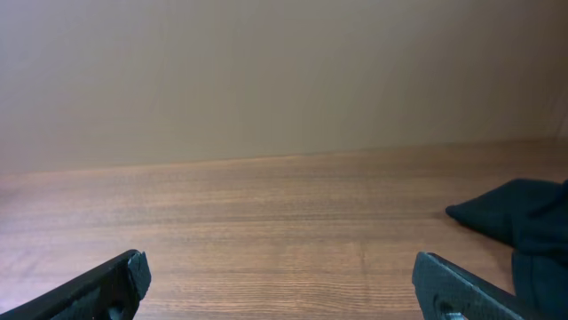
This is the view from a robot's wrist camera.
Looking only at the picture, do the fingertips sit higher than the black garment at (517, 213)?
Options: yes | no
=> no
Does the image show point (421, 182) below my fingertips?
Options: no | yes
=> no
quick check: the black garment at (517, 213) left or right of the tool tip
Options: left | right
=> right
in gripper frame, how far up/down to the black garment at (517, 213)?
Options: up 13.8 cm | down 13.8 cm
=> down 13.8 cm
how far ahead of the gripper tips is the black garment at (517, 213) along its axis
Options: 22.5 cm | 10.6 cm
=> 22.5 cm
